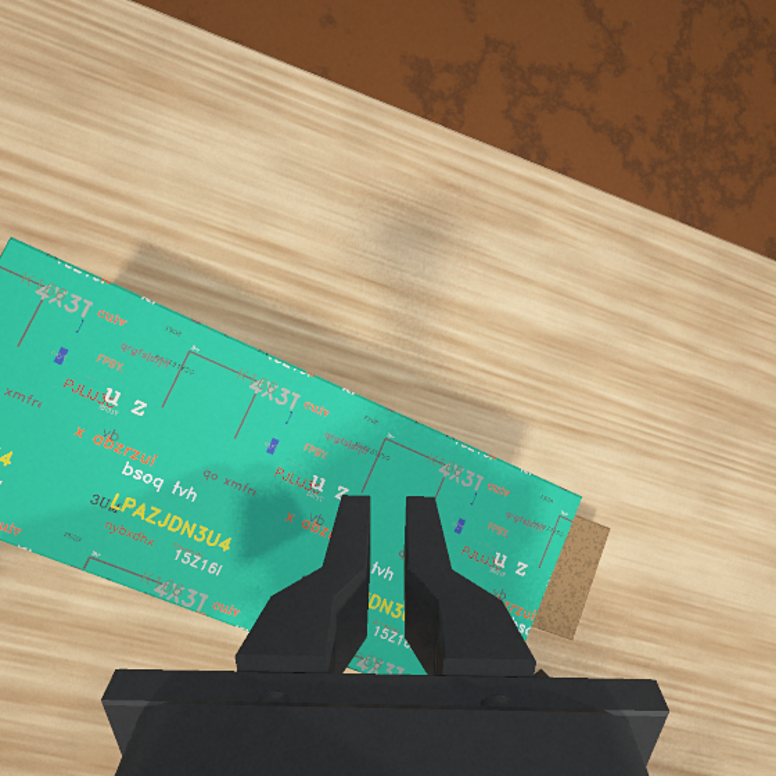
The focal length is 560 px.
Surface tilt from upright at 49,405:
90 deg
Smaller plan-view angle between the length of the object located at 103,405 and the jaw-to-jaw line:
23 deg
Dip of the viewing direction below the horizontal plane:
79 deg
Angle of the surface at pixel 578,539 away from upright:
90 deg
